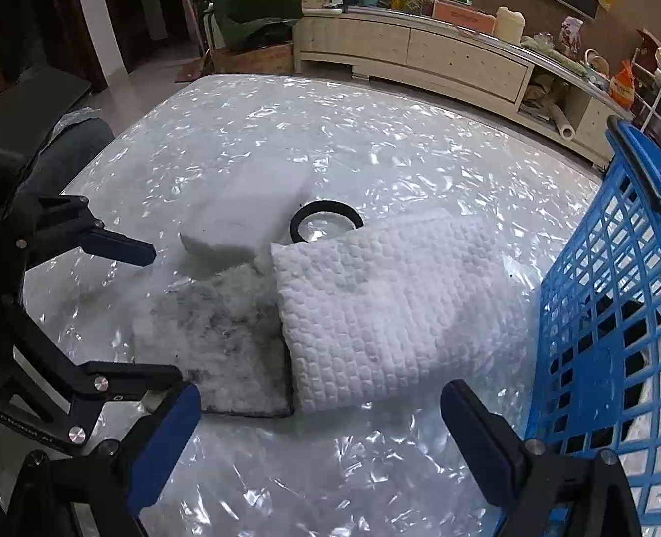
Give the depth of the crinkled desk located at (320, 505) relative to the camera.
about 4.5 in
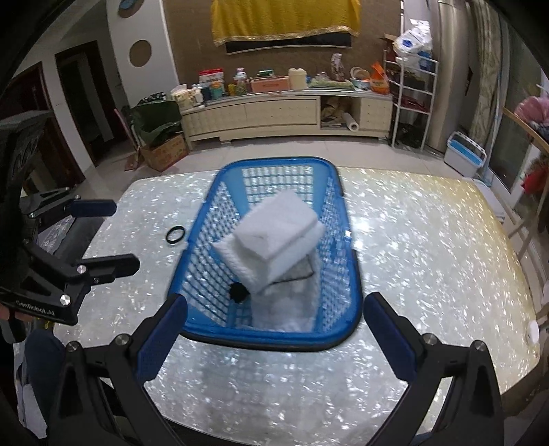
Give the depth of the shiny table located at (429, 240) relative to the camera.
about 13.2 in
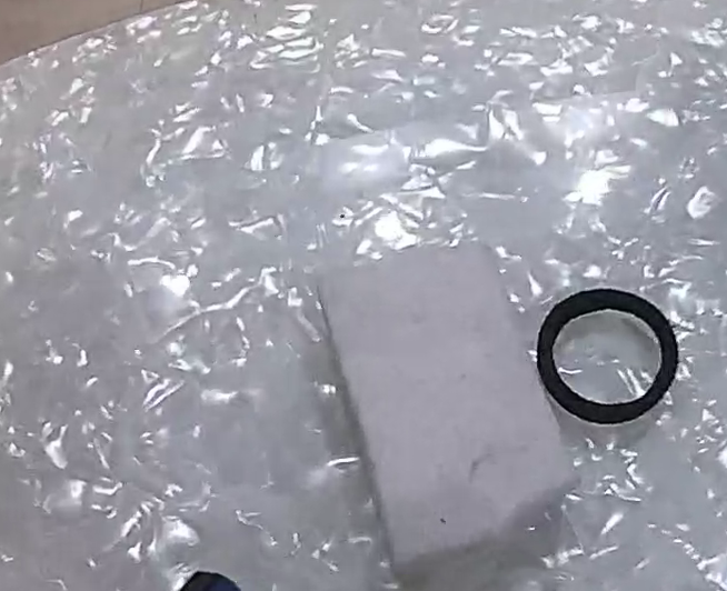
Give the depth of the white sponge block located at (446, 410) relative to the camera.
about 7.4 in
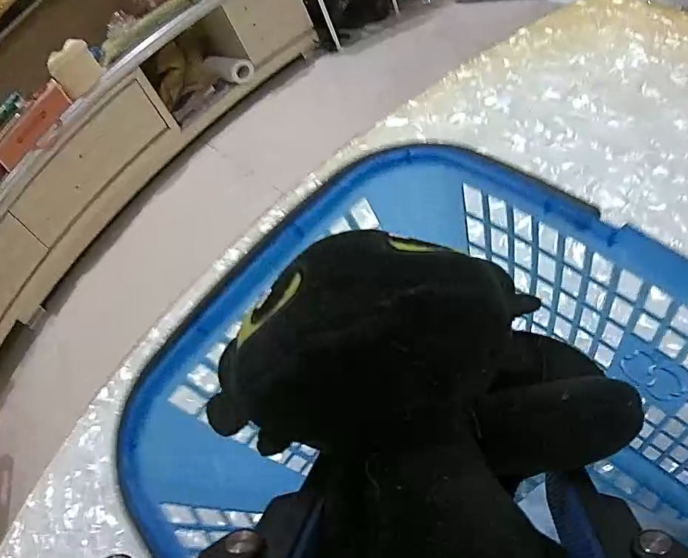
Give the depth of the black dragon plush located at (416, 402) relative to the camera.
about 3.2 in
